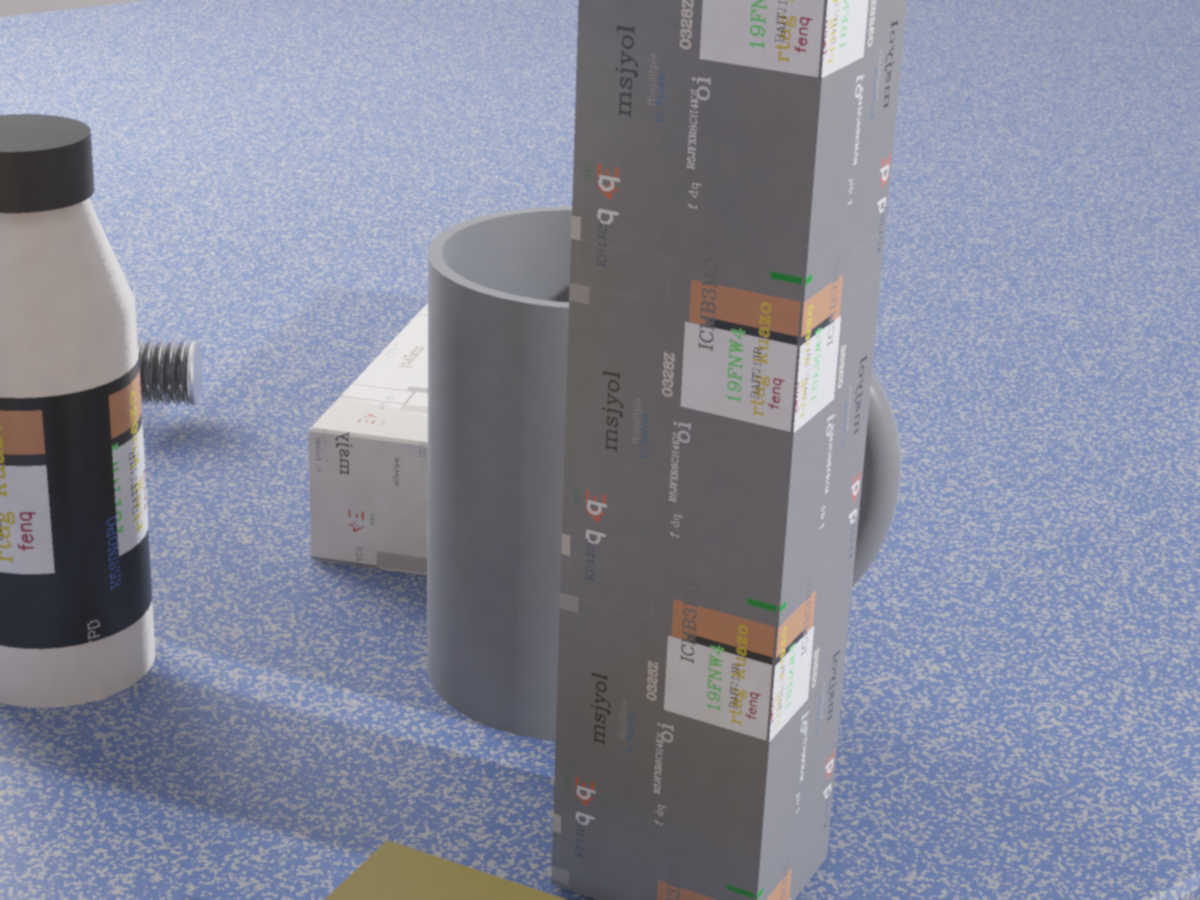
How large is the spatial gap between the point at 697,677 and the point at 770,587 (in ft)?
0.083

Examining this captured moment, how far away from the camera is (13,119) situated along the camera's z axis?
1.465ft

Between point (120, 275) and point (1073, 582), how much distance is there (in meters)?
0.254

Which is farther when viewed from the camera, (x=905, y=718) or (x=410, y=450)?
(x=410, y=450)

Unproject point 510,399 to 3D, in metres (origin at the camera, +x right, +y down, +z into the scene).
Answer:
(-0.019, -0.010, 0.434)

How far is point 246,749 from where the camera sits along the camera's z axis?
1.495 feet

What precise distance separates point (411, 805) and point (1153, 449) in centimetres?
28.7

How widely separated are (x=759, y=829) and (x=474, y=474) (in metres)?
0.106

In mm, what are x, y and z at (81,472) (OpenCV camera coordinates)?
(-111, 5, 449)

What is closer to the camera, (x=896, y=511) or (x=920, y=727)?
(x=920, y=727)

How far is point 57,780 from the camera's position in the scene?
44.2cm

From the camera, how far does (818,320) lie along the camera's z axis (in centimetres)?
35.0

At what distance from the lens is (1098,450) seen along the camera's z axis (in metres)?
0.623

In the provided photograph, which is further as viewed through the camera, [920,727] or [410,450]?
[410,450]

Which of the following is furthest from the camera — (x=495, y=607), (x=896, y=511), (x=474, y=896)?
(x=896, y=511)

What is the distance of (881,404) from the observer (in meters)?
0.452

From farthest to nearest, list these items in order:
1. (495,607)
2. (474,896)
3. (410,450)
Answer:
(410,450)
(495,607)
(474,896)

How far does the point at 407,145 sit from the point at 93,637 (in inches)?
18.47

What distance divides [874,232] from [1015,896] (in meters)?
0.141

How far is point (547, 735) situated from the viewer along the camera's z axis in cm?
46.3

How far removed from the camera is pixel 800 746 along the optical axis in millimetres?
393

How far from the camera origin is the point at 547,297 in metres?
0.490

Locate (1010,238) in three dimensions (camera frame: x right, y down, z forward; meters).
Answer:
(0.159, -0.082, 0.810)
